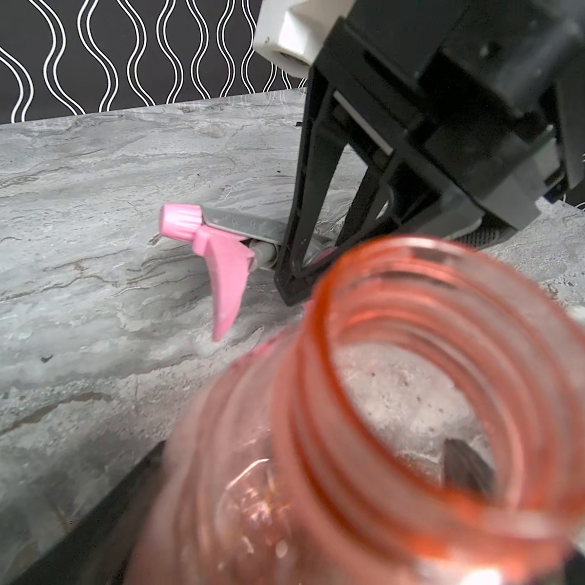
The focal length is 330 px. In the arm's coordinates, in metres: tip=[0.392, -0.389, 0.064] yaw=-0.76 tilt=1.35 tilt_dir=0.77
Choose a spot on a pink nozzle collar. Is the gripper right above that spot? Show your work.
Pink nozzle collar: at (220, 246)
Spot straight below the gripper: (292, 519)
Error right in the image ≈ -0.043 m
Error up in the image ≈ 0.068 m
Image right, in the arm's axes = (cos(yaw), sin(yaw)) = (cos(-0.76), sin(-0.76)) = (0.725, -0.689)
Image up, in the arm's axes = (-sin(yaw), cos(yaw)) = (0.689, 0.725)
Move = error right · image right + error up · image up = -0.043 · (0.725, -0.689) + 0.068 · (0.689, 0.725) = (0.016, 0.079) m
Target = tip + move = (0.392, -0.389) + (0.016, 0.079) = (0.408, -0.310) m
Length of the move = √(0.016² + 0.079²) = 0.081 m
Lined up (within 0.02 m)? 0.081 ≥ 0.02, so no
